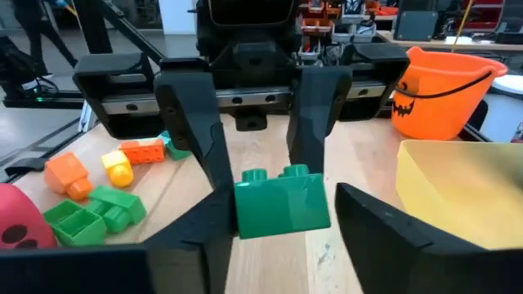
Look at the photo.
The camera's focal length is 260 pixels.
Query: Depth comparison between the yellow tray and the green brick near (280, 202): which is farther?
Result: the yellow tray
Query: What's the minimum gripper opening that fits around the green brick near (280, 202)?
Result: 2.0 centimetres
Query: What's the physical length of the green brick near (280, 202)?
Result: 3.2 centimetres
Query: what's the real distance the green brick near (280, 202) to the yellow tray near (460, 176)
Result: 37.5 centimetres
